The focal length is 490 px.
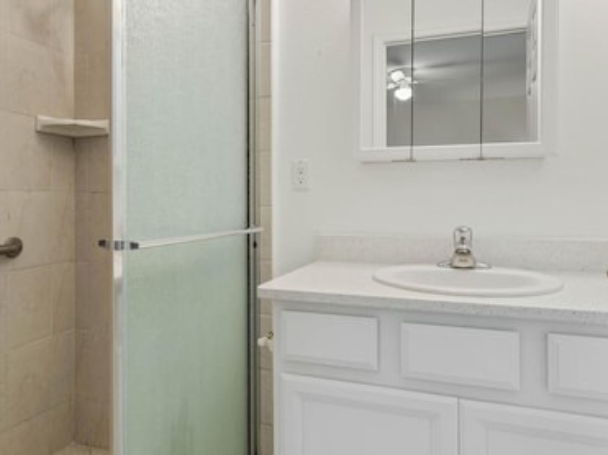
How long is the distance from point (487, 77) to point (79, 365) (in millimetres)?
2006

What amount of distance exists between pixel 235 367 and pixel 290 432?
43 cm

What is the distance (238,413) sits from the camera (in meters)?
1.76

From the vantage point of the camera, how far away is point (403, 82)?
5.49ft

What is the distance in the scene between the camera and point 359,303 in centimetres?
124

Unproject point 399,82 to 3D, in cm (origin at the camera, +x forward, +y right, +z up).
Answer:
(168, 32, 50)

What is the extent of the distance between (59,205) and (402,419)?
5.28ft

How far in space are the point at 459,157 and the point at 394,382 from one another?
773 mm

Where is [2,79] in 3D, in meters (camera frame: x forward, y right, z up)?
(1.73, -1.15, 0.56)

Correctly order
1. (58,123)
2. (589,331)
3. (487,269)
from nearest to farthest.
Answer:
(589,331), (487,269), (58,123)

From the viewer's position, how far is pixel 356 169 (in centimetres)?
176

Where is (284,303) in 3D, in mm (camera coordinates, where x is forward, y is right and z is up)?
(1321, -57, -199)

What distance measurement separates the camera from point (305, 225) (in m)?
1.83

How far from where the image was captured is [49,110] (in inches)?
77.4

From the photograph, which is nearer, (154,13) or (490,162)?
(154,13)

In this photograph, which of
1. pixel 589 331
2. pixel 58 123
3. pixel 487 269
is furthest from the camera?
pixel 58 123

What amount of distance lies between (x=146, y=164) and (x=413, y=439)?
0.93 meters

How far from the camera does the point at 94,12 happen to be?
2051 mm

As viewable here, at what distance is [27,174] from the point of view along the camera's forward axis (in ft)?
6.11

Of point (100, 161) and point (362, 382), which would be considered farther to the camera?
point (100, 161)

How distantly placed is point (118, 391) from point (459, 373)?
78 cm

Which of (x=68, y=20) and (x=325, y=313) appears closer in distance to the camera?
(x=325, y=313)

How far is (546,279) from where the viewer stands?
1.42 m
